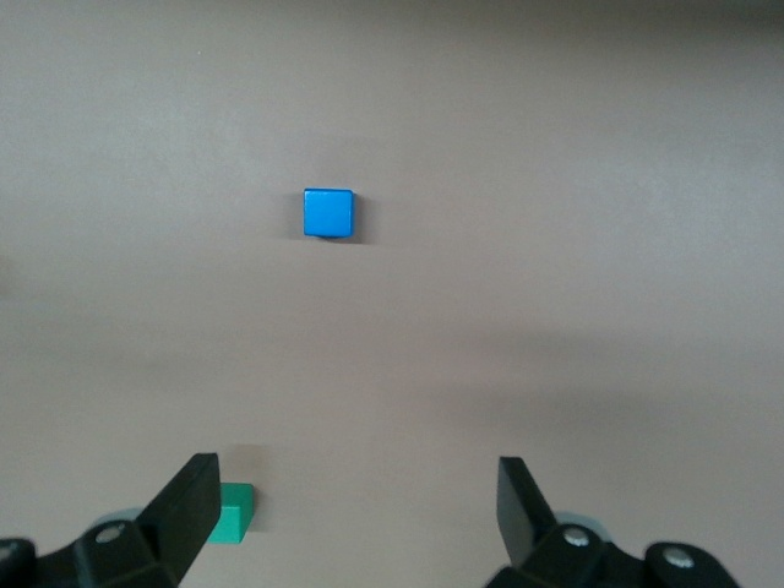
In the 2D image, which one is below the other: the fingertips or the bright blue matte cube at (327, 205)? In the 2D image, the fingertips are below the bright blue matte cube at (327, 205).
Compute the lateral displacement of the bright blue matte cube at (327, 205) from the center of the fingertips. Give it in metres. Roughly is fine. Maybe 0.06 metres left.
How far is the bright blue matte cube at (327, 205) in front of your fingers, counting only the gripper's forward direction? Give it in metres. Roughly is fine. Still 0.35 metres.
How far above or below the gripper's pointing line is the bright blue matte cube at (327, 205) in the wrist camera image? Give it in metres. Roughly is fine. Offset is 0.12 metres up.
